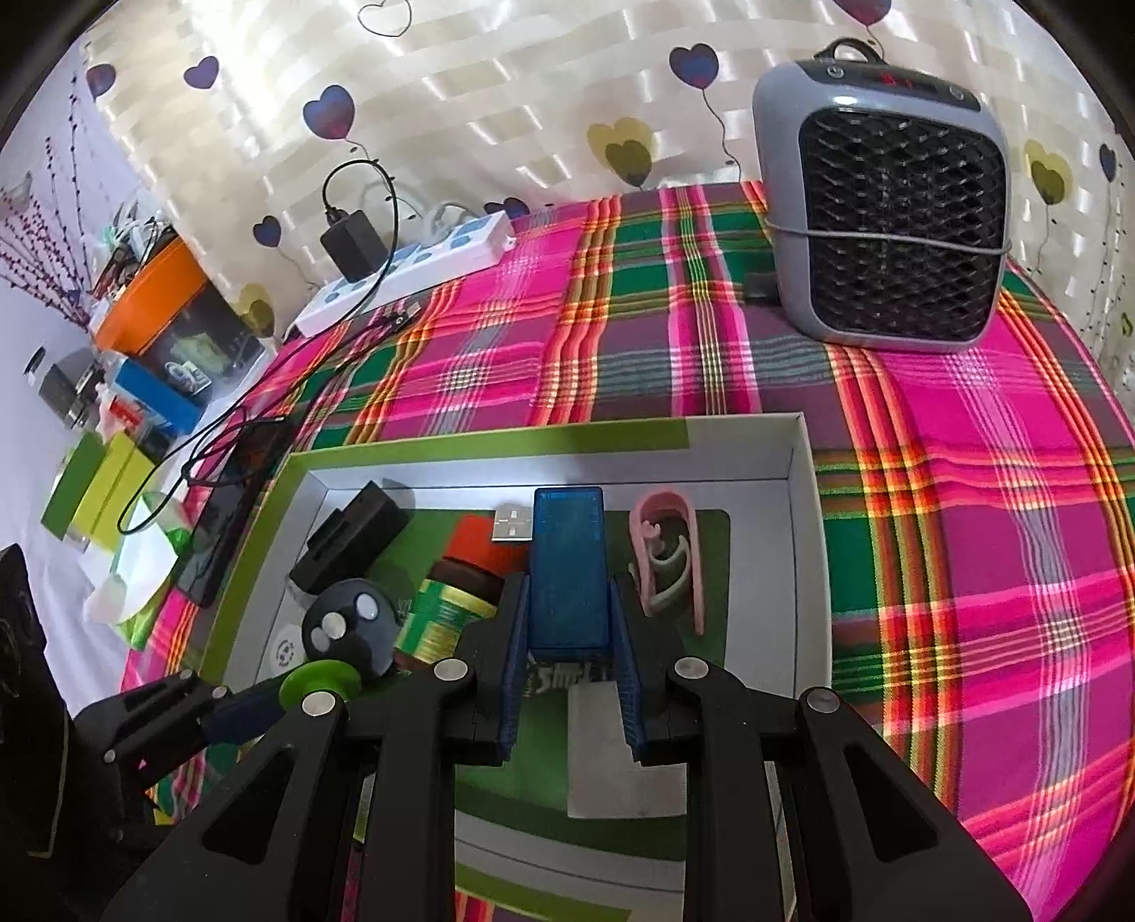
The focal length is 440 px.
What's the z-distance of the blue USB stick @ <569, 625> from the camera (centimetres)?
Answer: Maybe 11.2 cm.
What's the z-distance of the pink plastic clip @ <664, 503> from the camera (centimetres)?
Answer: Maybe 13.7 cm.
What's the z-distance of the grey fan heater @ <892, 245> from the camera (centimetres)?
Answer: Maybe 11.4 cm.
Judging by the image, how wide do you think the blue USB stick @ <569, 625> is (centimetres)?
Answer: Probably around 2.1 cm.
